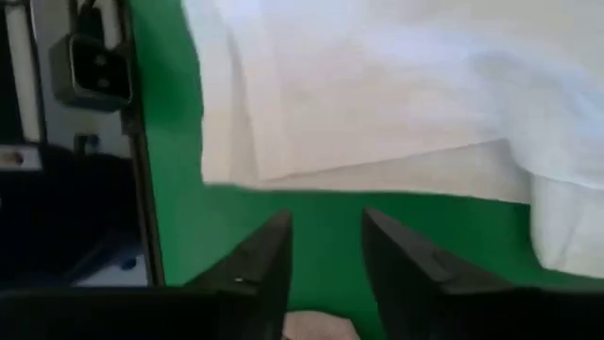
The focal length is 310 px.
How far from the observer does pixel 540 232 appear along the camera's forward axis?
15.2cm

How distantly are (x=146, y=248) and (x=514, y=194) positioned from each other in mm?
270

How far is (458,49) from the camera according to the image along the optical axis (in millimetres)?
166

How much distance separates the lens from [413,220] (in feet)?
0.585

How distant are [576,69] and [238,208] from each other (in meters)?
0.211

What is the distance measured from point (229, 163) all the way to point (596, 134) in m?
0.212

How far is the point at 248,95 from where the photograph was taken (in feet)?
0.716

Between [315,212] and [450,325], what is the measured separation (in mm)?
145

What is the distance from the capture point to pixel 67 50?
0.216 meters

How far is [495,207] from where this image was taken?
162 mm

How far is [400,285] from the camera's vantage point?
0.261ft

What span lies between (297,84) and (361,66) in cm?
4.4

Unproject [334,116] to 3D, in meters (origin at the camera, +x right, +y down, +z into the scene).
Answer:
(0.021, -0.035, 0.196)

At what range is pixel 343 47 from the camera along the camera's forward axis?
7.52 inches

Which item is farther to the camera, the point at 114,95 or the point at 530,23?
the point at 114,95

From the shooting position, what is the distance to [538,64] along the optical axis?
0.153m

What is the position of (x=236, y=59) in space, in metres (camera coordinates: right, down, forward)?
(-0.048, -0.081, 0.222)

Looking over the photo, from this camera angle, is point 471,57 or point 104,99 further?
point 104,99

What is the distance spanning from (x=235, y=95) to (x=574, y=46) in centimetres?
19.7

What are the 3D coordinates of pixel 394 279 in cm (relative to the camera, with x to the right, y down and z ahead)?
(2.5, 2.9, 8.3)
